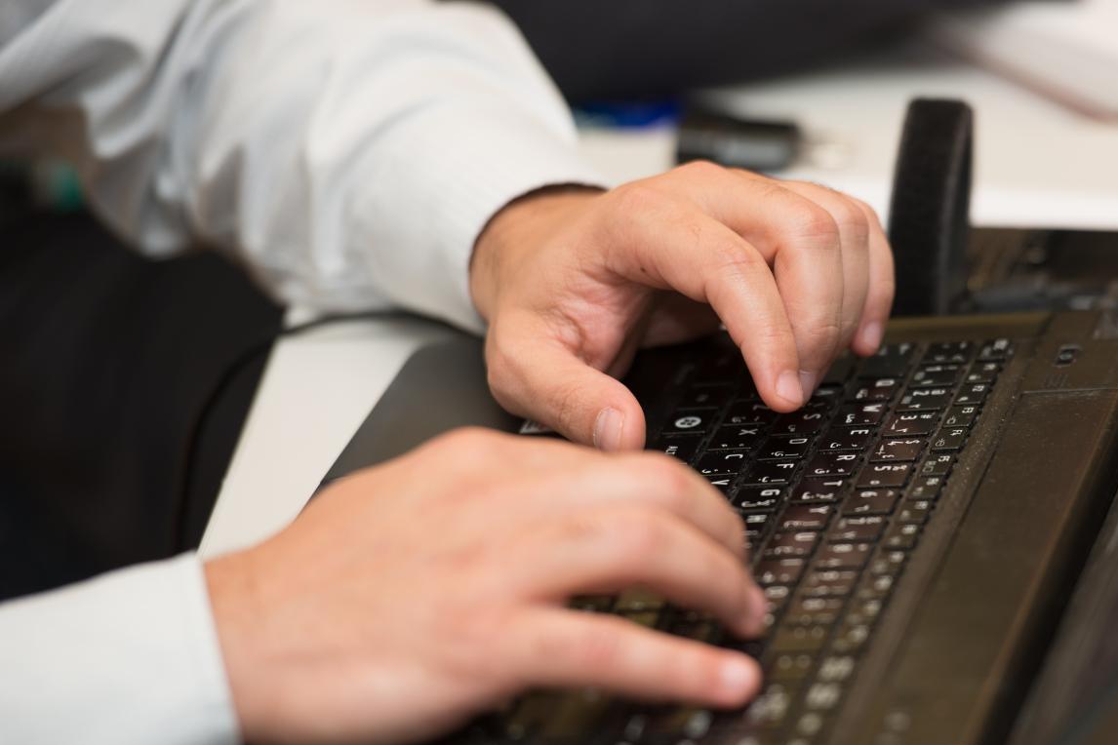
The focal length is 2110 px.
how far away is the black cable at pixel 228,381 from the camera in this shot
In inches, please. ~22.9 inches.
